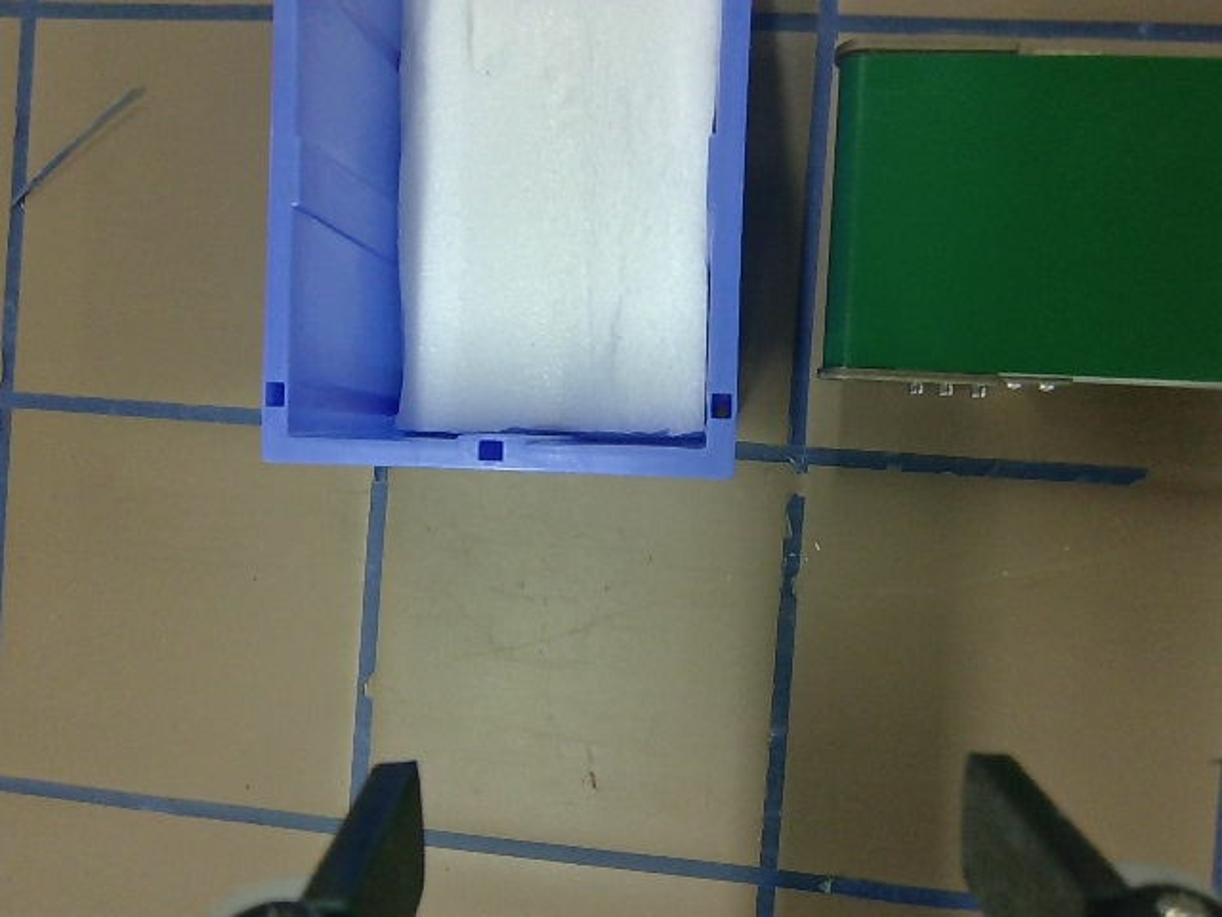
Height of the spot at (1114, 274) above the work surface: 7.3cm
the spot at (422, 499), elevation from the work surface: 0.0cm
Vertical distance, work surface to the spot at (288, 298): 13.7cm
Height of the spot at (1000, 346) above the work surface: 7.4cm
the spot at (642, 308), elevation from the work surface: 3.2cm
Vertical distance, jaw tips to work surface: 33.9cm
